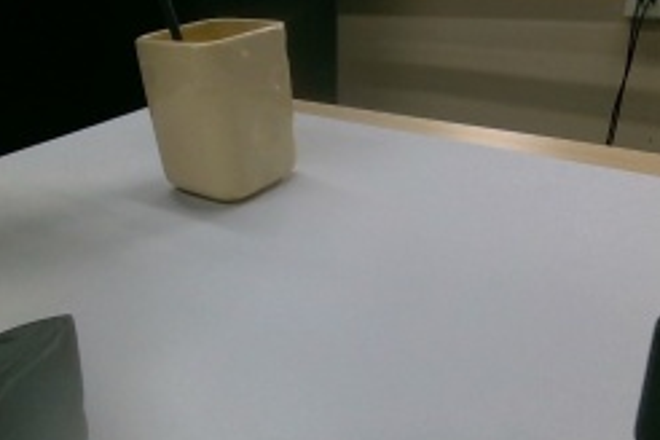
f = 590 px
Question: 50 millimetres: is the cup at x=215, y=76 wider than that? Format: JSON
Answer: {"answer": true}

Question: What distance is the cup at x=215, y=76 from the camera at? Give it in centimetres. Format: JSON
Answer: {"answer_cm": 36.6}

